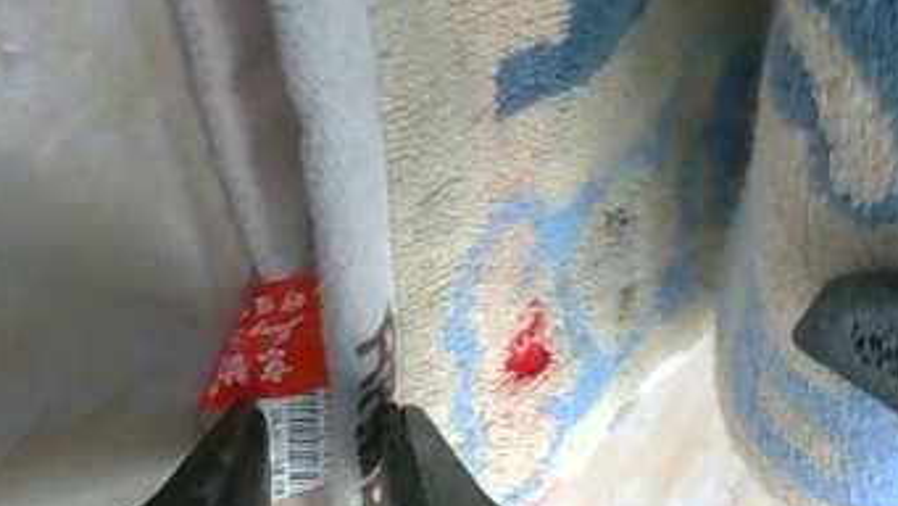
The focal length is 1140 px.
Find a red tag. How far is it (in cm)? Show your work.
Pixel: (275, 346)
Edge pixels: (250, 301), (268, 397)
Apparent size = sqrt((268 - 250)**2 + (397 - 301)**2) = 98 px
Actual size ~ 1.2 cm
Distance = focal length * actual size / apparent size = 1140 * 1.2 / 98 = 14.0 cm
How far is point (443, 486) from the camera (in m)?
0.12
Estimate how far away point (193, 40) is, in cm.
12.0
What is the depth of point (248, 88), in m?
0.12
